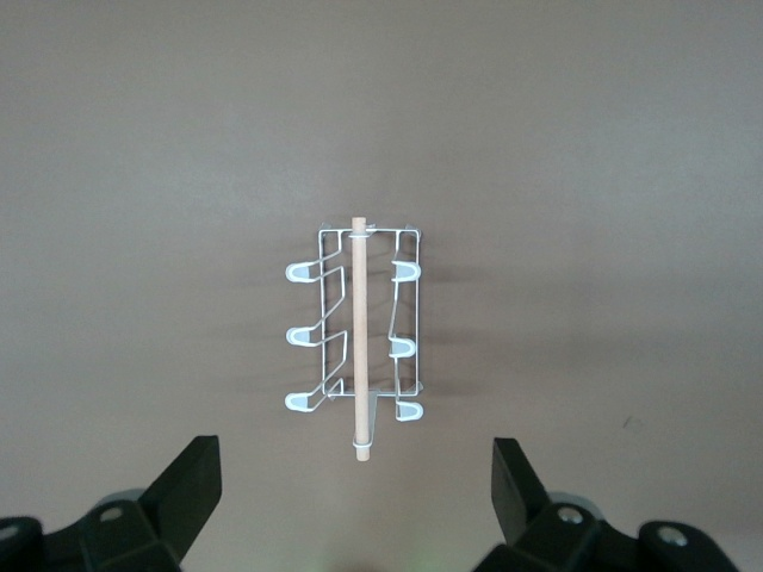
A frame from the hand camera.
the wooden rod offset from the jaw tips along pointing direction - 291 mm.
